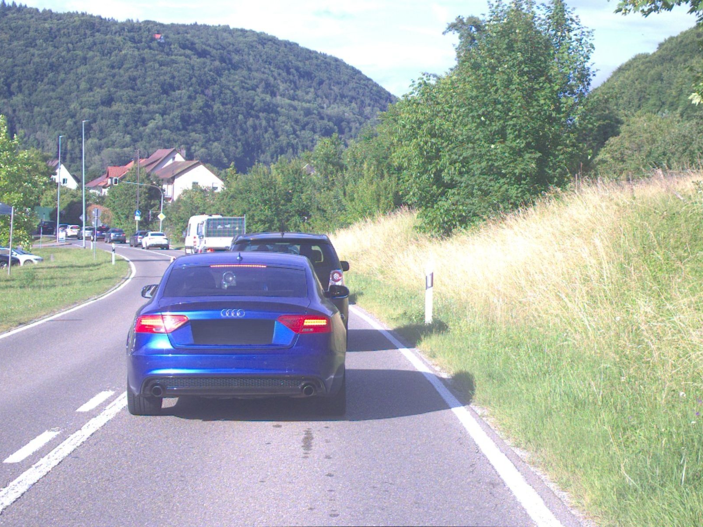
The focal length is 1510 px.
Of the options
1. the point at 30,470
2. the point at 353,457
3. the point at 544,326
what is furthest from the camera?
the point at 544,326

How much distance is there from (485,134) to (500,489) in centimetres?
3757

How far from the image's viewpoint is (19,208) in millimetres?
68824

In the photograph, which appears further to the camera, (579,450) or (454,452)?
(454,452)

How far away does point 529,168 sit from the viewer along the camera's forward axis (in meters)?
45.5

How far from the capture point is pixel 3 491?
8.95 metres

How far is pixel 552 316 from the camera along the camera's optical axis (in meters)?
21.2

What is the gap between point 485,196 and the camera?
4742 cm

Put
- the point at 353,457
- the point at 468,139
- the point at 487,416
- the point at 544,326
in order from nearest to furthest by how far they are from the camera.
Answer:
the point at 353,457, the point at 487,416, the point at 544,326, the point at 468,139

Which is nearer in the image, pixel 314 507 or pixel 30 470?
pixel 314 507

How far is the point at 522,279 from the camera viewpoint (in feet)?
91.5

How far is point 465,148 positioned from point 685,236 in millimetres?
21385

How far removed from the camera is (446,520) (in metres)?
8.15

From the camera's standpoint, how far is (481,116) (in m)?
45.8

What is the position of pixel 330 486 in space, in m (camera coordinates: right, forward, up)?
(-0.13, 9.11, -1.34)

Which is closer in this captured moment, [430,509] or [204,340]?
[430,509]

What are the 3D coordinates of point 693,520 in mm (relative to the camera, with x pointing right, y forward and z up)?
(1622, 7118, -1210)

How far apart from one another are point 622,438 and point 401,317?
1689 centimetres

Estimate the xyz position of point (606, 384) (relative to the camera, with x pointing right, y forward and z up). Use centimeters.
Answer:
(235, 1379, -110)

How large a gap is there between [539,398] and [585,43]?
115 feet

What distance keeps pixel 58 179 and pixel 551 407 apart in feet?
221

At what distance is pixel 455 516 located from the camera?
326 inches

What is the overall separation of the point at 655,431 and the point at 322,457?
230 centimetres
